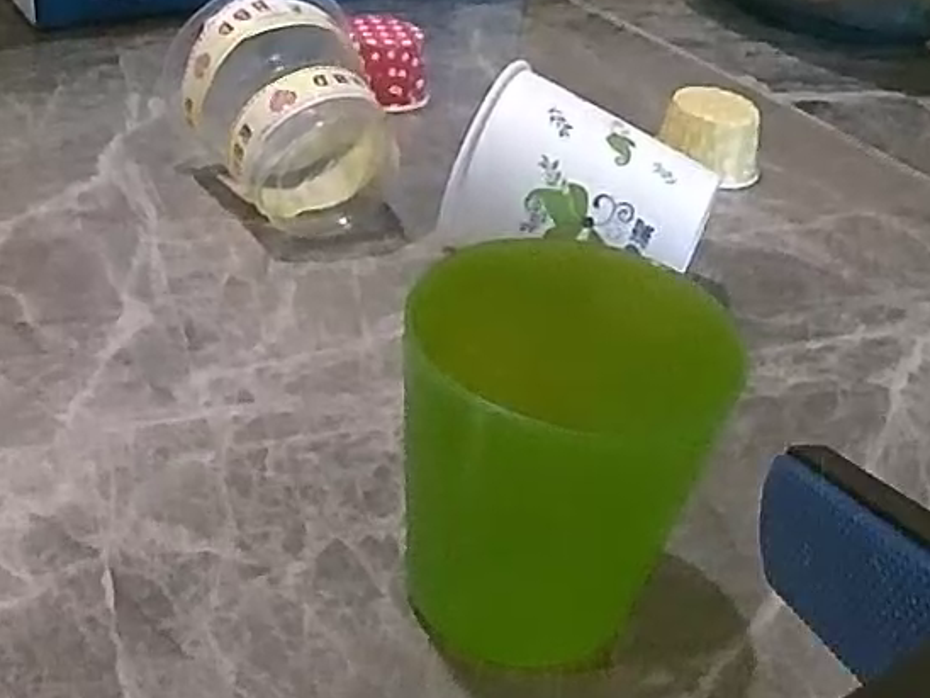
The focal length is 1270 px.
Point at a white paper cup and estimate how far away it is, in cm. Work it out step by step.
Location: (552, 162)
Endpoints: (464, 143), (698, 239)
Apparent size = sqrt((698 - 464)^2 + (239 - 143)^2) = 253 px
True size: about 8.1 cm
Depth = focal length * true size / apparent size = 1270 * 8.1 / 253 = 40.7 cm
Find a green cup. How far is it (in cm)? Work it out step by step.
Location: (571, 376)
Endpoints: (575, 242), (575, 664)
Apparent size = 664 - 242 = 422 px
True size: about 10.0 cm
Depth = focal length * true size / apparent size = 1270 * 10.0 / 422 = 30.1 cm
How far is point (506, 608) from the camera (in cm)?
26.8
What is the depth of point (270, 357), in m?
0.383
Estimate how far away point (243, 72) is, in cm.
44.2
